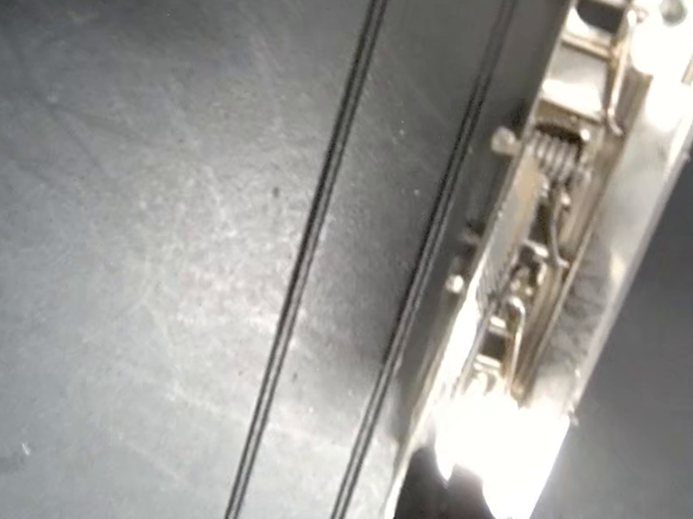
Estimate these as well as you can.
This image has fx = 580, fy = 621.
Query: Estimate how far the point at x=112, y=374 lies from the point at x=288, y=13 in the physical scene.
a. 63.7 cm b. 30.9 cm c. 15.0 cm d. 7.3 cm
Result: d
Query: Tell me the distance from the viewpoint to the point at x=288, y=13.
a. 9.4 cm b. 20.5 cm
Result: a
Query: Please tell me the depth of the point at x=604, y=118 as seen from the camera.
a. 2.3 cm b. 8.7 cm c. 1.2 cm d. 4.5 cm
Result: b
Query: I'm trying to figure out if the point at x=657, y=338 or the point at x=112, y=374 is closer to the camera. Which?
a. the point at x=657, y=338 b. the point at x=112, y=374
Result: a
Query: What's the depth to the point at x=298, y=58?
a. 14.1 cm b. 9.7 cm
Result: b
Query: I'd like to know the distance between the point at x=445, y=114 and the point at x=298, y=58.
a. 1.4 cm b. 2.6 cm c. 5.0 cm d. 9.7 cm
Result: b
